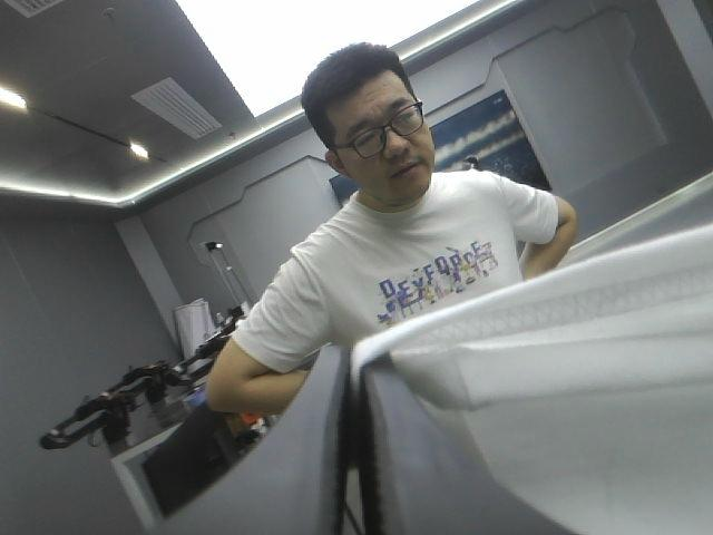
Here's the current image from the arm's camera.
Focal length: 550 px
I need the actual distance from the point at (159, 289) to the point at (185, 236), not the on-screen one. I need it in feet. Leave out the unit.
1.8

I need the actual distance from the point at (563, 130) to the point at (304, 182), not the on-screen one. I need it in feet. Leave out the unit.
7.9

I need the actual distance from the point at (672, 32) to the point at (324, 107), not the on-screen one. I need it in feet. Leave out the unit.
17.5

